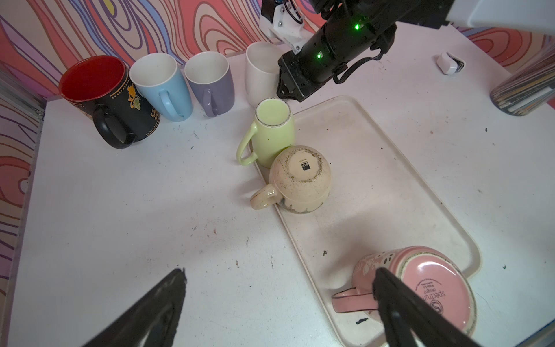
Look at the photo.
1. From the camera's view, which way, left or right, would the gripper need to slide to meet the pink ghost-print mug at pixel (423, 268)?
right
2. To bring the pink ghost-print mug at pixel (423, 268) to the middle of the view, should the viewport pan left or right?
right
3. If a sensor reports each object's distance from the lens in meters, which reading would be higher, the white mug at pixel (263, 78) or the pink ghost-print mug at pixel (423, 268)?
the white mug
